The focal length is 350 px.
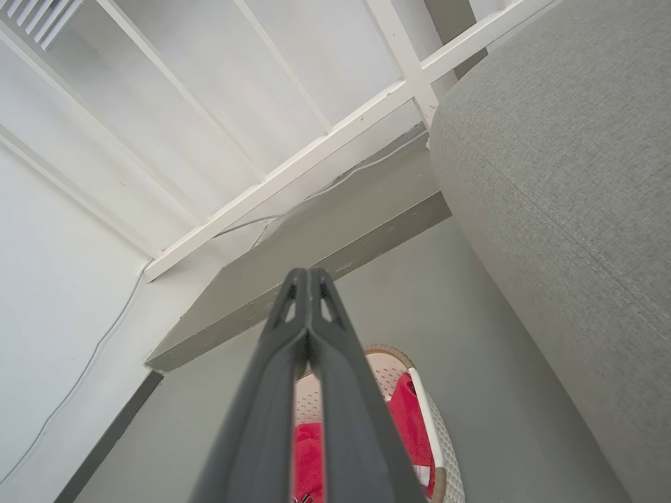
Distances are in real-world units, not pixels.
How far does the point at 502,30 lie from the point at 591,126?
566 mm

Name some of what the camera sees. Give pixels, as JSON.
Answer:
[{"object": "basket", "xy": [433, 441]}]

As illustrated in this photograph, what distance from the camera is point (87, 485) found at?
0.860 m

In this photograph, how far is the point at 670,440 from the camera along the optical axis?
17.0 cm

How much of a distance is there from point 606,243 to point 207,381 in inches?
35.00

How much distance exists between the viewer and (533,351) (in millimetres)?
495

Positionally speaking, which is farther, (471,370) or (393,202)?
(393,202)

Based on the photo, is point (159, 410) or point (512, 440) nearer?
point (512, 440)

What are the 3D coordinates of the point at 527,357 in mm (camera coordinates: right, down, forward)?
(260, 144, 495)

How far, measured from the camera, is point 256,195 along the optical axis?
2.698 ft

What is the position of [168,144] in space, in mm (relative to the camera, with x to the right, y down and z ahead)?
(-486, -311, 946)

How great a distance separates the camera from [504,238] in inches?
11.84

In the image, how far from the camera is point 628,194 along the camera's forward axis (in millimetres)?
208

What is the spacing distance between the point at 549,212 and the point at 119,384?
109.5 cm

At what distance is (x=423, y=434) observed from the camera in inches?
16.85

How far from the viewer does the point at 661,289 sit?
17.8 cm

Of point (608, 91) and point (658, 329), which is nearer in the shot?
point (658, 329)

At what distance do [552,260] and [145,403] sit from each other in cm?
110.3
